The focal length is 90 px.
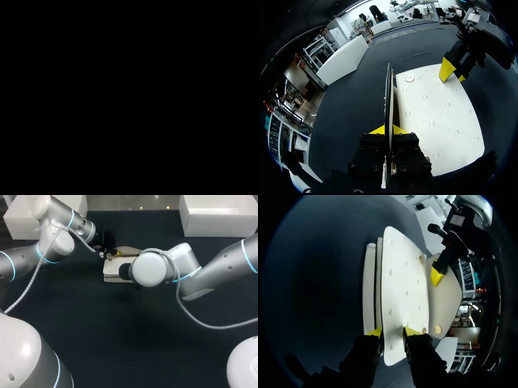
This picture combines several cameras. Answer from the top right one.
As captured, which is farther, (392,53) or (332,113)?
(392,53)

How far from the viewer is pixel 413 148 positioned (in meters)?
0.067

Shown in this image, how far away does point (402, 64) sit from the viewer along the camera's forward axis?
1.019ft

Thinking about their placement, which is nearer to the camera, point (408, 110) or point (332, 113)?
point (408, 110)

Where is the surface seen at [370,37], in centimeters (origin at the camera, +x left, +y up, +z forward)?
(112.5, 362.2, 430.3)

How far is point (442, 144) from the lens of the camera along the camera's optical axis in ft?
0.278

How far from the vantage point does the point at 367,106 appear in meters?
0.255

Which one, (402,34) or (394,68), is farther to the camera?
(402,34)

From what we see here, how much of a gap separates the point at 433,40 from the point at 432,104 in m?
0.443

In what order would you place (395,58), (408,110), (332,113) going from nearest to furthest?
(408,110) < (332,113) < (395,58)

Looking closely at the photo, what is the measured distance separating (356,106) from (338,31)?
18.029 ft

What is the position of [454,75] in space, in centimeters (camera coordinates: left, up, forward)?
(-14.5, 4.5, 14.3)

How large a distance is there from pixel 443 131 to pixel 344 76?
1.812 feet

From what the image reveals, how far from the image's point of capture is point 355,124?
0.753 feet

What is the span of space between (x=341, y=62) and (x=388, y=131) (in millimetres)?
469

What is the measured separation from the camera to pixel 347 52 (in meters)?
0.378

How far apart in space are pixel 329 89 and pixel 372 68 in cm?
35.1

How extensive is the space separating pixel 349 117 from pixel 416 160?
10.09 inches

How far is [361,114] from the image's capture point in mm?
243

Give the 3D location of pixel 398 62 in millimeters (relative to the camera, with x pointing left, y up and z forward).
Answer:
(-38, 136, 331)

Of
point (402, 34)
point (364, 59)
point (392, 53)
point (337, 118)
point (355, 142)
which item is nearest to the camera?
point (355, 142)

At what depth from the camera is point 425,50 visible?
0.319m

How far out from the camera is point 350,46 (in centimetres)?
41.3
